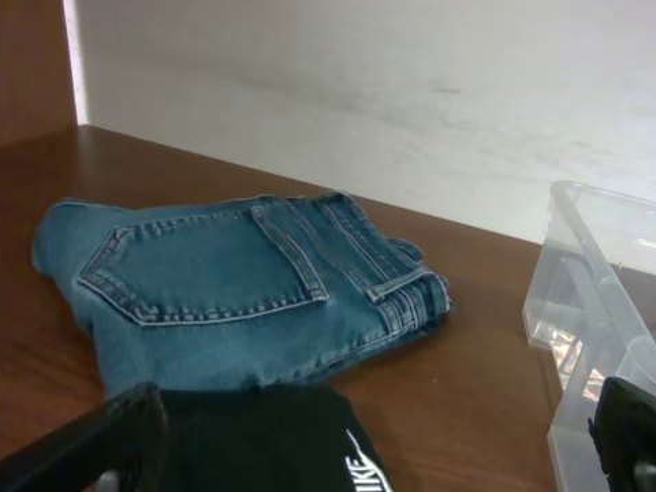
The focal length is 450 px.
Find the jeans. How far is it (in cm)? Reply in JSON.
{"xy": [239, 294], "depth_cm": 31.1}
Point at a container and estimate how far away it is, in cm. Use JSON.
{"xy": [647, 264], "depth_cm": 42.6}
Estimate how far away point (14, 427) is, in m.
0.256
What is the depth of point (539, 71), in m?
0.529
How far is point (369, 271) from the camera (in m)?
0.382
